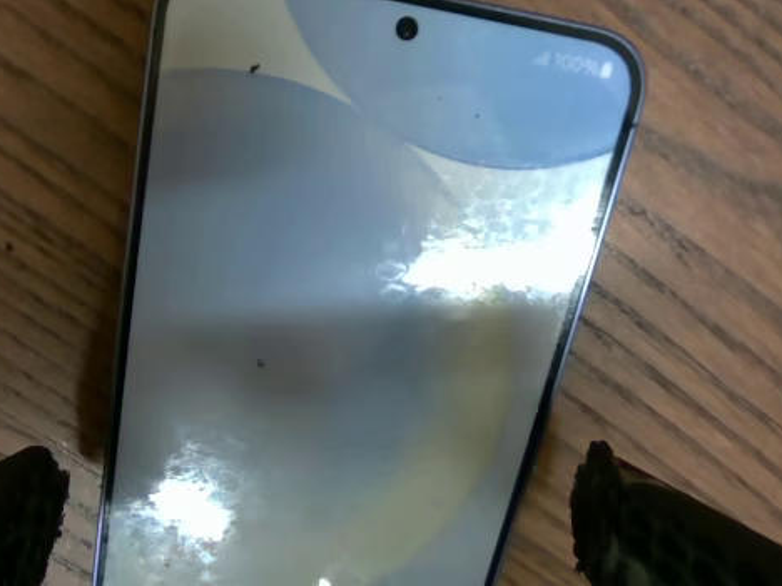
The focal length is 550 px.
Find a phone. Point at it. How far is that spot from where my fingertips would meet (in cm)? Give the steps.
Where the fingertips would meet: pixel (319, 478), depth ≈ 9.5 cm
Phone: pixel (388, 127), depth ≈ 8.4 cm
Forward = object depth - fingertip depth = 8.4 - 9.5 = -1.1 cm
Right of the fingertips ≈ 1.1 cm
Down from the fingertips ≈ -5.8 cm
Distance = √(forward² + right² + down²) = √((-1.1)² + 1.1² + (-5.8)²) = 6.0 cm
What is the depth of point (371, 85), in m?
0.082
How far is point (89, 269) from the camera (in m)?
0.098
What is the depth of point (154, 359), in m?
0.094
